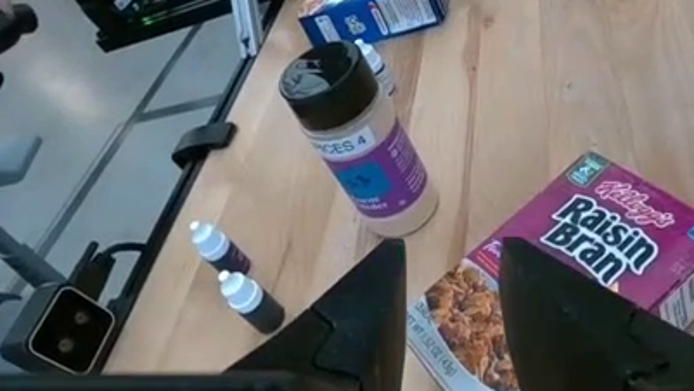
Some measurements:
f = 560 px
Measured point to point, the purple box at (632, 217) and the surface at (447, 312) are 8.5 cm apart.
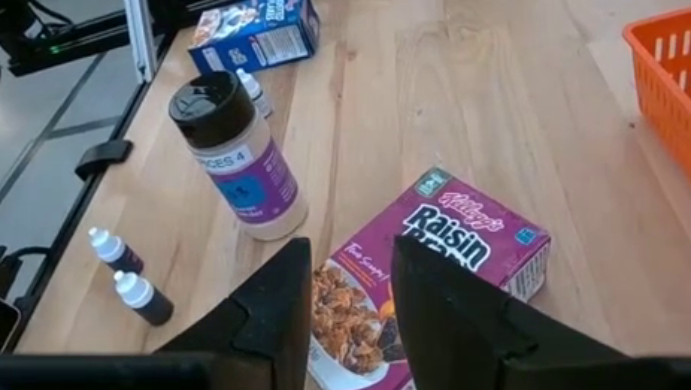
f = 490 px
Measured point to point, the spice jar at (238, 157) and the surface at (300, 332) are 20.1 cm apart.
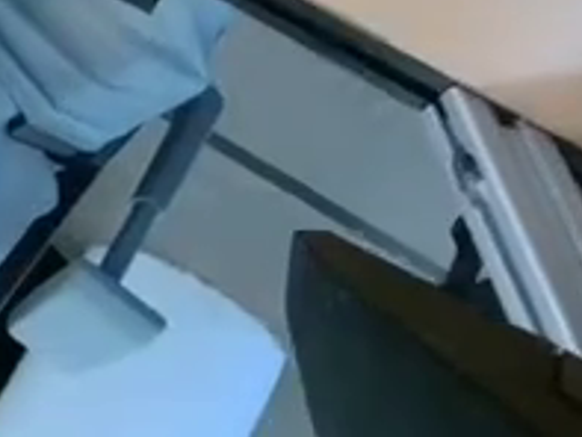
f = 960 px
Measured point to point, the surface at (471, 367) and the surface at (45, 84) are 72.2 cm apart.
